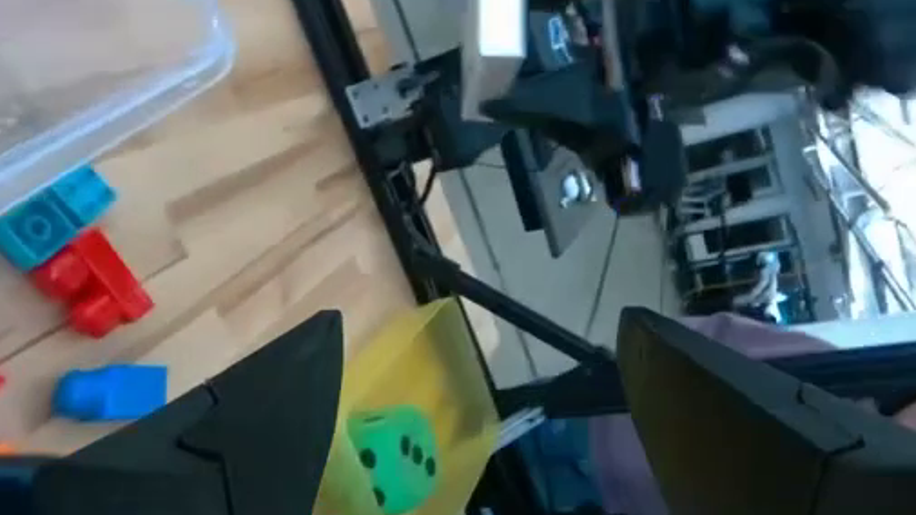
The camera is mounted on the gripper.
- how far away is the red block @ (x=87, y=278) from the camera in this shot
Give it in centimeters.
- approximately 35.7 cm
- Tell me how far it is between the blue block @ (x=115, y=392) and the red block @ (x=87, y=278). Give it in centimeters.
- approximately 7.1 cm
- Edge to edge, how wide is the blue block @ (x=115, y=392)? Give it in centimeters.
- approximately 3.1 cm
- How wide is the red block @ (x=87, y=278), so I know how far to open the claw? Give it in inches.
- approximately 1.6 in
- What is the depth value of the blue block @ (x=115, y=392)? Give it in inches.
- approximately 13.7 in
